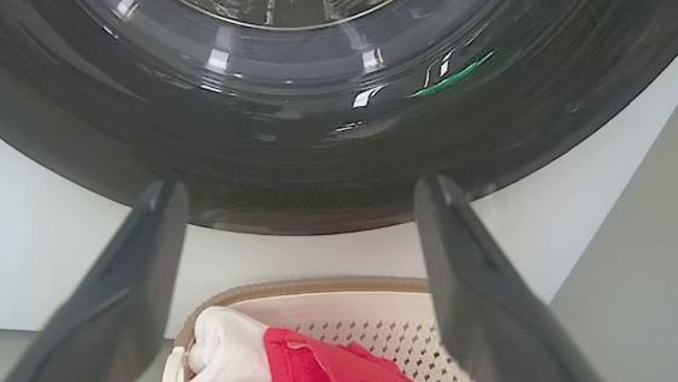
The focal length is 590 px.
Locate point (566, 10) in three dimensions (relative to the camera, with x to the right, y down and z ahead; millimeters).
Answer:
(132, -105, 340)

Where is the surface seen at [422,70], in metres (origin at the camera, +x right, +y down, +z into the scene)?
(0.056, -0.080, 0.389)

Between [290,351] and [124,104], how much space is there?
22.2 cm

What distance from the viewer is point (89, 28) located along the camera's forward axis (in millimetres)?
353

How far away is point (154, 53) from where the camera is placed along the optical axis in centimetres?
38.3

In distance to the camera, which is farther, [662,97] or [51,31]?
[662,97]

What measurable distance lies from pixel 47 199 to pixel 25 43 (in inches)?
6.20

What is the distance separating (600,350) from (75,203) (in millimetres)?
604

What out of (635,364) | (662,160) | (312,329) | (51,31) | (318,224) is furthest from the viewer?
(662,160)

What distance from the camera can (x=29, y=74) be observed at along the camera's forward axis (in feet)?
1.119

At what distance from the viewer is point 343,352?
17.95 inches

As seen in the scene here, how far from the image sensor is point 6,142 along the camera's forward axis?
0.378m

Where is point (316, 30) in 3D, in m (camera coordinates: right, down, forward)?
(-0.015, -0.113, 0.407)

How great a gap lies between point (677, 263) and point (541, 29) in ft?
2.169

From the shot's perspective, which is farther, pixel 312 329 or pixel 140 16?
pixel 312 329

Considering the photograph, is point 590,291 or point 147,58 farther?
point 590,291

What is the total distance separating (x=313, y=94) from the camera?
40.0cm

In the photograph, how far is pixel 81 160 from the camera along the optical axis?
0.380m

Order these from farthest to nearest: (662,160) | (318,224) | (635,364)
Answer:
(662,160) > (635,364) > (318,224)

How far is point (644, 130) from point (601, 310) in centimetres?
38.7

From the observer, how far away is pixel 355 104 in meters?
0.396

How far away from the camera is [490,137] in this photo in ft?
1.275

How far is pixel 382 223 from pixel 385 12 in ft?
0.491
